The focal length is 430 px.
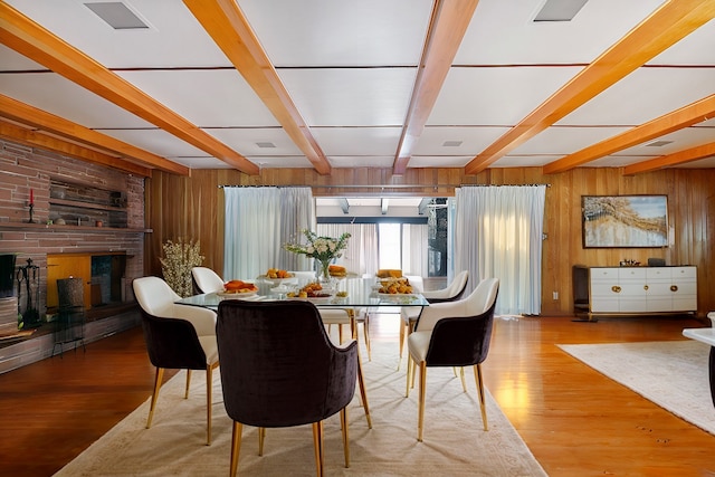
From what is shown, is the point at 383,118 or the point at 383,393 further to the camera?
the point at 383,118

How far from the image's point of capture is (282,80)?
9.55ft

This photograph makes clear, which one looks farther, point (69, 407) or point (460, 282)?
point (460, 282)

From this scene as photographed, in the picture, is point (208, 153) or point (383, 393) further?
point (208, 153)

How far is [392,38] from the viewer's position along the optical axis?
2287 mm

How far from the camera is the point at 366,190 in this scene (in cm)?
636

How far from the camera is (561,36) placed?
2279mm

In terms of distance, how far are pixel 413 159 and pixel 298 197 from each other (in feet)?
5.82

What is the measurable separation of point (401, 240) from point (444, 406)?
8994mm

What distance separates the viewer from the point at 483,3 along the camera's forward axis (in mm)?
1976

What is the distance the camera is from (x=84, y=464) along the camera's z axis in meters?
2.17

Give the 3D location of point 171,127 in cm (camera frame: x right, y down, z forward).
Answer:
(-161, -96, 370)

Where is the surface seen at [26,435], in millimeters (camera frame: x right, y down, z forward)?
(-1943, 1153, 2506)

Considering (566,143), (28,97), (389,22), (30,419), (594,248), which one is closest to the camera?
(389,22)

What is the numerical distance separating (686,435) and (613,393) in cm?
66

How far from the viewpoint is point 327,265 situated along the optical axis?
3230 mm

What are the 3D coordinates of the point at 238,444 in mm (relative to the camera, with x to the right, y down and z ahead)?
(-536, 926, 1924)

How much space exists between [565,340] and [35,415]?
4895 mm

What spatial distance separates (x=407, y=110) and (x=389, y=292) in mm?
1596

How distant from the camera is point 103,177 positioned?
5.39m

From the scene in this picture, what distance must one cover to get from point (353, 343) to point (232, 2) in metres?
1.68

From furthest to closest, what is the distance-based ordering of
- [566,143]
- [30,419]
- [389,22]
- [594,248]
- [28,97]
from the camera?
[594,248], [566,143], [28,97], [30,419], [389,22]

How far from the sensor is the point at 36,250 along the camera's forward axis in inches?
169
